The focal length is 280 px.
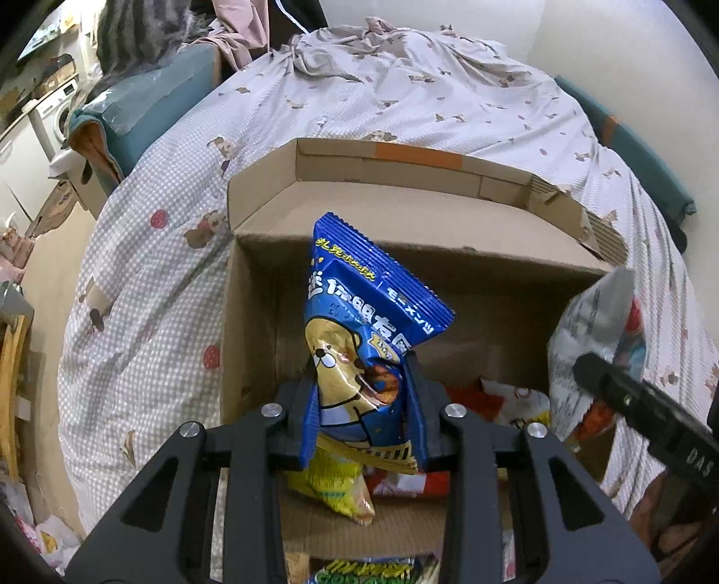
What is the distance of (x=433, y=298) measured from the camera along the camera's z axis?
112 millimetres

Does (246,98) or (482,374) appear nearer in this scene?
(482,374)

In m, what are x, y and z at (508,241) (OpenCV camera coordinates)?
(0.093, -0.030, 0.156)

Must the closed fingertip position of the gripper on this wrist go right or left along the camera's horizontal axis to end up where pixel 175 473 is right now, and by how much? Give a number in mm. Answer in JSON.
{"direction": "left", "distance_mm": 50}

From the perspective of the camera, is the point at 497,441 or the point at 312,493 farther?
the point at 312,493

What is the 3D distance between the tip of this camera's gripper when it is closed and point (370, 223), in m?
0.08

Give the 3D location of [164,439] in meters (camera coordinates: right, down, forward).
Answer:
(-0.181, 0.139, 0.178)

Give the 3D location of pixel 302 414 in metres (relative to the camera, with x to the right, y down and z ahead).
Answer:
(-0.018, 0.038, 0.076)

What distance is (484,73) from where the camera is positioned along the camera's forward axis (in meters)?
0.74

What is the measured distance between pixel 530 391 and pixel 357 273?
0.19 m

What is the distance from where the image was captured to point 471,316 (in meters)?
0.24

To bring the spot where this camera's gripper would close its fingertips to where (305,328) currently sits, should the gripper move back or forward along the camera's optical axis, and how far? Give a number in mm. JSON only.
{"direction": "back", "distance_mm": 32}

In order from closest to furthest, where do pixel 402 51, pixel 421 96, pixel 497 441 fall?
pixel 497 441
pixel 421 96
pixel 402 51

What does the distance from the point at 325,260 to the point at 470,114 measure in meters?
0.65

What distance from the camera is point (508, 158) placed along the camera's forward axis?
44.1cm

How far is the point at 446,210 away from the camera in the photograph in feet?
0.68

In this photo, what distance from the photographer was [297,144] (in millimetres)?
263

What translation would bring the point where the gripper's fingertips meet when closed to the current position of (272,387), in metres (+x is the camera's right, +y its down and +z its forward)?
(-0.071, 0.045, 0.073)

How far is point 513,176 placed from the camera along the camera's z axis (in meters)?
0.28

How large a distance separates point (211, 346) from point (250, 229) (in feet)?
0.50

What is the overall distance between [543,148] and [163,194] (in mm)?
734

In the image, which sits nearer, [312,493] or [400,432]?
[400,432]

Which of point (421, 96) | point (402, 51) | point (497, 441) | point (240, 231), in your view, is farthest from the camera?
point (402, 51)

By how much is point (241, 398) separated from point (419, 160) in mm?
276

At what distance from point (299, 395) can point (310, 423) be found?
0.01 meters

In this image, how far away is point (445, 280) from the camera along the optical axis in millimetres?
195

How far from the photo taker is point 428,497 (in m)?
0.15
